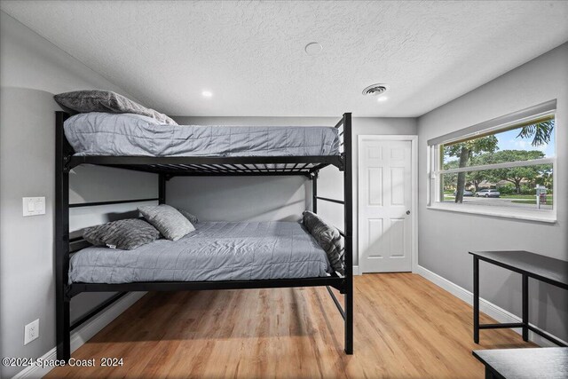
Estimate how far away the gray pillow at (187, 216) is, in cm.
268.6
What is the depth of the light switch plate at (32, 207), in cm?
134.3
